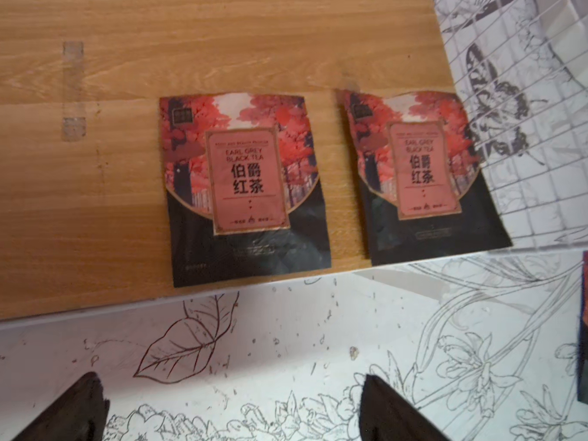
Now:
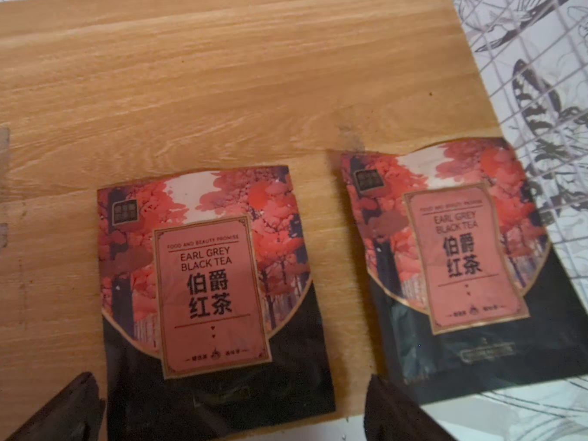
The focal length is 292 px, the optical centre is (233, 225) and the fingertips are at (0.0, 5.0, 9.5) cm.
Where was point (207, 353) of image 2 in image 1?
[245, 218]
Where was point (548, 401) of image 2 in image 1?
[469, 279]
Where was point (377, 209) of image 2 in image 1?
[367, 132]
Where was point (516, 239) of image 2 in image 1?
[458, 162]
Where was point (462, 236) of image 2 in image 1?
[423, 157]
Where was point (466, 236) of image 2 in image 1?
[426, 157]
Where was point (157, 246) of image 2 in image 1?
[208, 143]
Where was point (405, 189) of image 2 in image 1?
[387, 120]
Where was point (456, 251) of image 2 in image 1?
[418, 166]
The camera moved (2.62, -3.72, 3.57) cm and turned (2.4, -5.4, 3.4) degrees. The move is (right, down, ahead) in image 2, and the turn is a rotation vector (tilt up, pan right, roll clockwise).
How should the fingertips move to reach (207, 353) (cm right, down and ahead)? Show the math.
Same point in image 1: (245, 218)
Lens distortion: small
Corrected for the turn = (245, 218) rotated by (-2.4, 5.4, -3.4) degrees = (273, 229)
Parallax in y = 229 - 353 = -124 px
Pixels from centre = 229 - 225 = 4 px
Depth = (focal length * move down - pixels from centre * move ahead) / parallax = (292 * (-3.72) - 4 * 3.57) / (-124) = (-1086.24 - 14.28) / (-124) = -1100.52 / (-124) = 8.9 cm
Right of the camera ≈ -0.8 cm
Down from the camera ≈ 3.6 cm
Offset = (right, down, depth) - fingertips = (-0.8, 3.6, 8.9) - (0.0, 5.0, 9.5) = (-0.8, -1.4, -0.6) cm
Between the fingers? maybe
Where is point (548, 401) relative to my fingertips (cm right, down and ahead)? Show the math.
Same point in image 1: (469, 279)
Lens distortion: small
Corrected for the turn = (469, 279) rotated by (-2.4, 5.4, -3.4) degrees = (524, 281)
Parallax in y = 281 - 401 = -120 px
Pixels from centre = 281 - 225 = 56 px
Depth = (focal length * move down - pixels from centre * move ahead) / parallax = (292 * (-3.72) - 56 * 3.57) / (-120) = (-1086.24 - 199.92) / (-120) = -1286.16 / (-120) = 10.7 cm
Right of the camera ≈ 11.6 cm
Down from the camera ≈ 6.0 cm
Offset = (right, down, depth) - fingertips = (11.6, 6.0, 10.7) - (0.0, 5.0, 9.5) = (11.6, 1.0, 1.2) cm
Between the fingers? no
